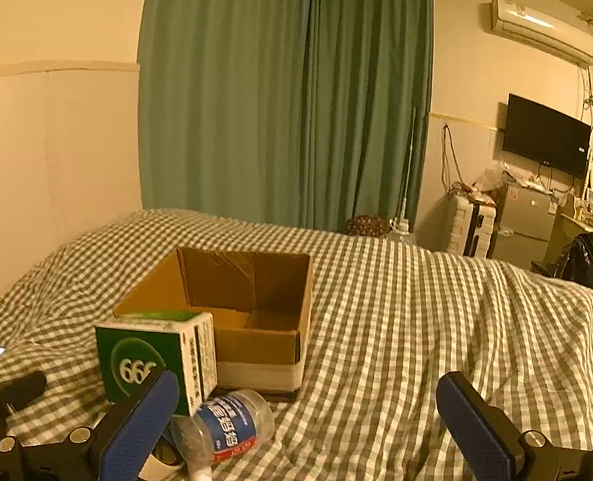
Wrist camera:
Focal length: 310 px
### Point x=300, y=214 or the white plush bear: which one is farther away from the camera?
This image doesn't seem to have a white plush bear in it.

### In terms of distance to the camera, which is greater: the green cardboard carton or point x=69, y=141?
Point x=69, y=141 is the more distant one.

